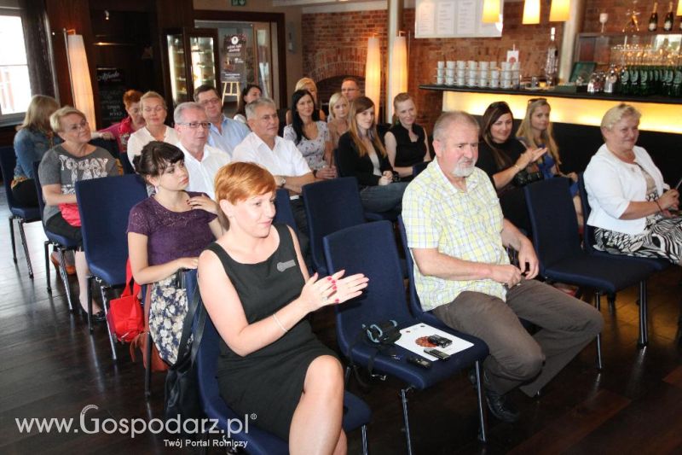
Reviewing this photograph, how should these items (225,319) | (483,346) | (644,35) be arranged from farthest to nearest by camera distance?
1. (644,35)
2. (483,346)
3. (225,319)

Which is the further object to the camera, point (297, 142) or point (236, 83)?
point (236, 83)

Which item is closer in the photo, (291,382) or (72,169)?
(291,382)

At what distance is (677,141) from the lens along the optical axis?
19.6ft

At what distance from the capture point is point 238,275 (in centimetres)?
207

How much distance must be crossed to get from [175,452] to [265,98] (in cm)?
250

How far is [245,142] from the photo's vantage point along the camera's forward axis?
164 inches

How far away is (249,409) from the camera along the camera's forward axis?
78.8 inches

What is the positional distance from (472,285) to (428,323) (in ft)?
0.90

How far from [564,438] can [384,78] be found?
8256 millimetres

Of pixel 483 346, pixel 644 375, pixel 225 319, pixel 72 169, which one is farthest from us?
pixel 72 169

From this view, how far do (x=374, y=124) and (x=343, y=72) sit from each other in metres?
6.44

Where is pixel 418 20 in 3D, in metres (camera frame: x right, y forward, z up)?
(1.18, 9.12, 3.16)

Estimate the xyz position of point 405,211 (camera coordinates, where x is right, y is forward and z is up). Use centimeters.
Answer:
(29, 271, 7)

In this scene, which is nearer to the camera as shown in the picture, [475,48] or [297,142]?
[297,142]

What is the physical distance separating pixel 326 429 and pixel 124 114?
918cm

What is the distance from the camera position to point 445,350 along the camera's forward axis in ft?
8.07

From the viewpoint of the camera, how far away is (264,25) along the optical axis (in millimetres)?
10992

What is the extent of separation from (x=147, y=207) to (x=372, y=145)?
2.35 meters

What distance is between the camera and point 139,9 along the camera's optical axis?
372 inches

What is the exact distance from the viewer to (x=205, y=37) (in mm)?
9539

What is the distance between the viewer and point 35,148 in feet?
15.7

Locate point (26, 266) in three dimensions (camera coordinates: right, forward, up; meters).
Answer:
(-2.65, 5.02, -0.33)
